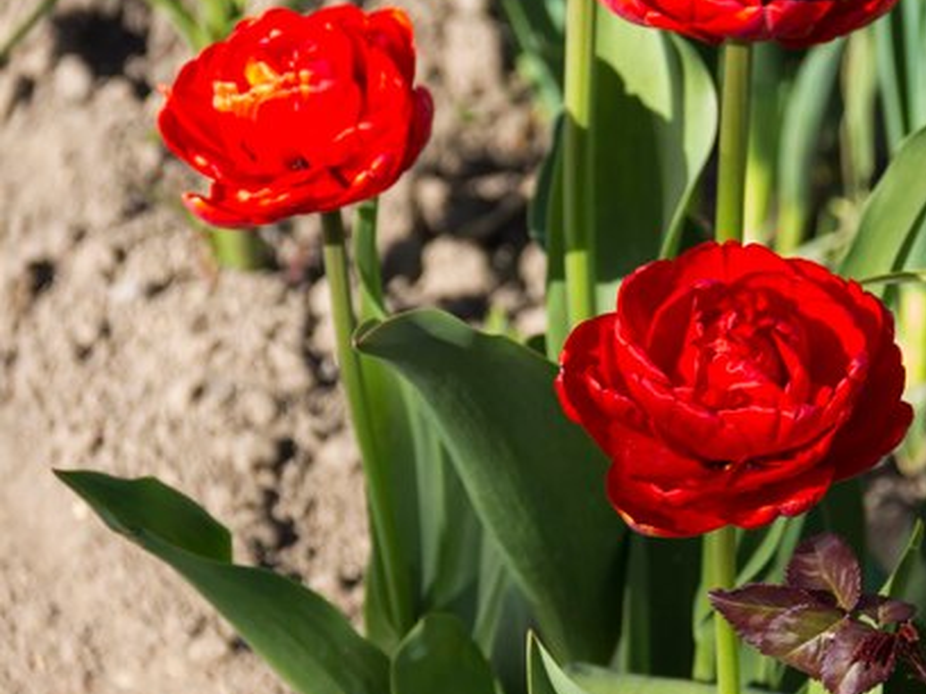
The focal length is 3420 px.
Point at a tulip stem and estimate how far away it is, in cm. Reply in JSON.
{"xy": [362, 425], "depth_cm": 91.2}
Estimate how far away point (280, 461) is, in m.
1.163
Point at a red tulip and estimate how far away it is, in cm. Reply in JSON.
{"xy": [731, 388], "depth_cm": 74.4}
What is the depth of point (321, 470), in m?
1.162
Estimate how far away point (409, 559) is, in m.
0.978
